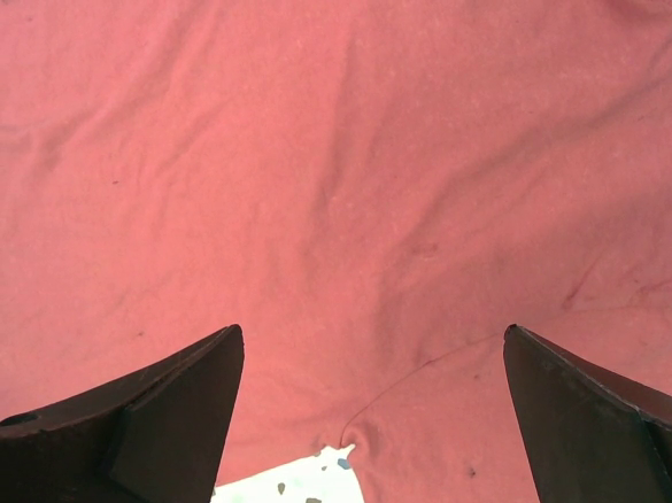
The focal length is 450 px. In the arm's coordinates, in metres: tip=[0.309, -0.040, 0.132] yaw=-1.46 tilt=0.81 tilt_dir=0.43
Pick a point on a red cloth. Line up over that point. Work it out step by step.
Red cloth: at (379, 183)
Where the gripper would land: (439, 290)
Error right in the image ≈ -0.036 m
Error up in the image ≈ 0.062 m
Image right, in the arm's axes = (cos(yaw), sin(yaw)) = (cos(-1.46), sin(-1.46)) = (0.111, -0.994)
Image up, in the arm's axes = (-sin(yaw), cos(yaw)) = (0.994, 0.111)
Move = error right × image right + error up × image up = -0.036 × (0.111, -0.994) + 0.062 × (0.994, 0.111) = (0.058, 0.043) m
New position = tip + move = (0.309, -0.040) + (0.058, 0.043) = (0.367, 0.003) m
Distance to move = √(0.058² + 0.043²) = 0.072 m
Already lined up (within 0.02 m)? 0.072 ≥ 0.02, so no
